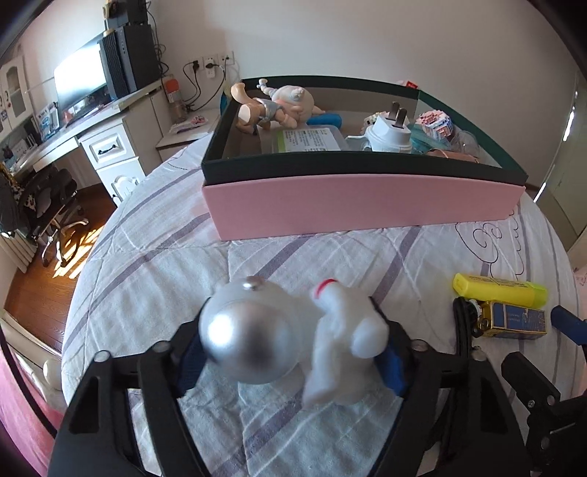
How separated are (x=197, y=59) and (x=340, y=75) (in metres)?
0.799

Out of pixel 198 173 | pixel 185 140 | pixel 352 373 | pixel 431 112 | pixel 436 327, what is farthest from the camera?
pixel 185 140

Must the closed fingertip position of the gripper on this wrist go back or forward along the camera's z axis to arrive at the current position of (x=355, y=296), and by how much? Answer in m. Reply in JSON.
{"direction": "back", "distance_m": 0.049}

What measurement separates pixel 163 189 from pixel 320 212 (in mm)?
146

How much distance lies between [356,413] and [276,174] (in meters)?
0.125

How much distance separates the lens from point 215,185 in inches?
4.45

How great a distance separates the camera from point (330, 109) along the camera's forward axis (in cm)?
28.7

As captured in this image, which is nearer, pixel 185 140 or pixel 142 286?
pixel 142 286

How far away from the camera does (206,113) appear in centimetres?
102.1

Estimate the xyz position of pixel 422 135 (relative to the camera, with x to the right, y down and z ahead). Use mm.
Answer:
(131, -103, 174)

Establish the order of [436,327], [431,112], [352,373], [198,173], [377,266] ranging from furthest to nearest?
1. [431,112]
2. [198,173]
3. [377,266]
4. [436,327]
5. [352,373]

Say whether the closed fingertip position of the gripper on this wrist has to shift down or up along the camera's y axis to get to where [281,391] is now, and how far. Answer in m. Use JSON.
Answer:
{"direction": "down", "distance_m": 0.035}

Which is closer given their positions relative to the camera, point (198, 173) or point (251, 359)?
point (251, 359)

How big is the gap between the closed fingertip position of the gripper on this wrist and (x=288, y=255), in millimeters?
27

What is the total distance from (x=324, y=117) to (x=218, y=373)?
10.02 inches

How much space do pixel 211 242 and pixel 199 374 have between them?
88 mm

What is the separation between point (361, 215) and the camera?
0.455 feet

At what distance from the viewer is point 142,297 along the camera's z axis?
0.379ft

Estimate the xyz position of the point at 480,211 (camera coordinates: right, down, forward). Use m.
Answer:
(0.166, -0.026, 0.142)

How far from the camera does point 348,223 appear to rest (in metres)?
0.143

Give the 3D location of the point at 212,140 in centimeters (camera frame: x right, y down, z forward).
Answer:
(-4.6, -6.1, 12.2)

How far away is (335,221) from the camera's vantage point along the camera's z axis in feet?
0.462

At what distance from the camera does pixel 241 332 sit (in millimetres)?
75

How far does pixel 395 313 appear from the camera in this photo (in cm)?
11.0

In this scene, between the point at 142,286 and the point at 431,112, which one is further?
the point at 431,112

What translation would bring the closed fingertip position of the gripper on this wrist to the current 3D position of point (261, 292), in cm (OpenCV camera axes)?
(-1.0, -1.5, -4.6)

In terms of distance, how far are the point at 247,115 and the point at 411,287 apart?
0.165m
